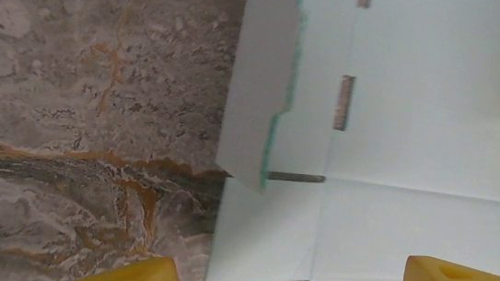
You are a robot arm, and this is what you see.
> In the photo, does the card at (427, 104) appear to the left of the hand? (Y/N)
N
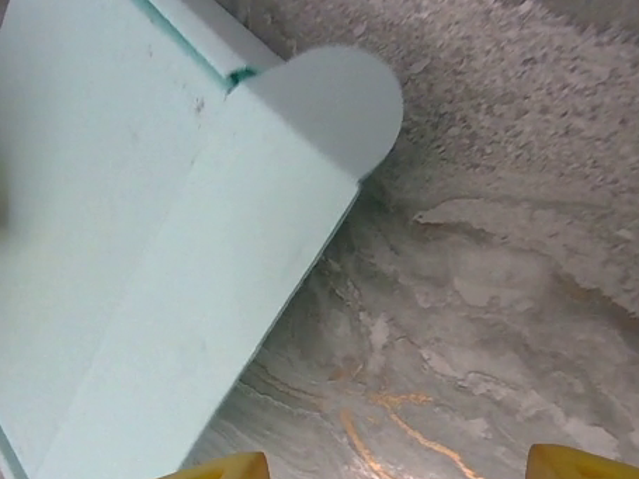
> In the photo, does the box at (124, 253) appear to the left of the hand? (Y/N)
Y
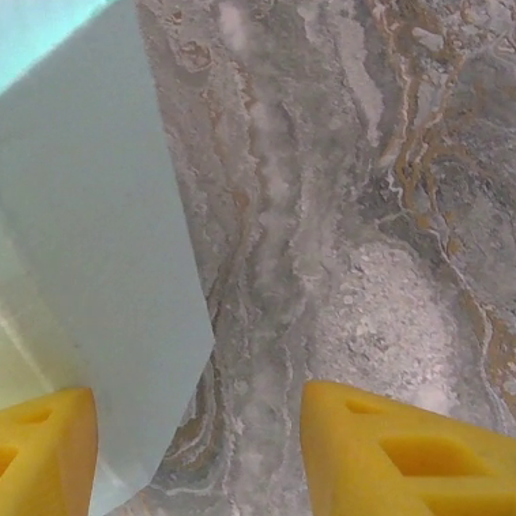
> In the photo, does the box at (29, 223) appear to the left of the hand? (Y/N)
Y
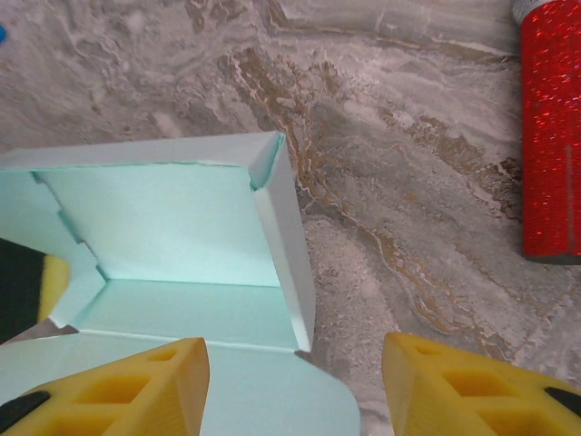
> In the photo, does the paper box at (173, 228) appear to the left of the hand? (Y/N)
Y
